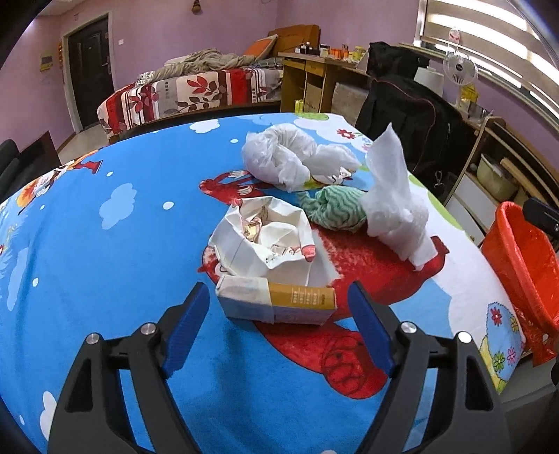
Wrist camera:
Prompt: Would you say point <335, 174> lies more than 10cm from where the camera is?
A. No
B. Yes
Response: B.

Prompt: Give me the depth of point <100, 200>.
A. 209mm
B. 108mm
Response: A.

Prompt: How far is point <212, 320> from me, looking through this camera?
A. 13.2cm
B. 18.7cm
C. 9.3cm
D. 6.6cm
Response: A.

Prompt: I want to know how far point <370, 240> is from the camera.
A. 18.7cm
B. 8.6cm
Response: A.

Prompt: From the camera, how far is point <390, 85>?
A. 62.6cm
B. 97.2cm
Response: A.

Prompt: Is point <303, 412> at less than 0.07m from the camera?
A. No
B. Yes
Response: A.

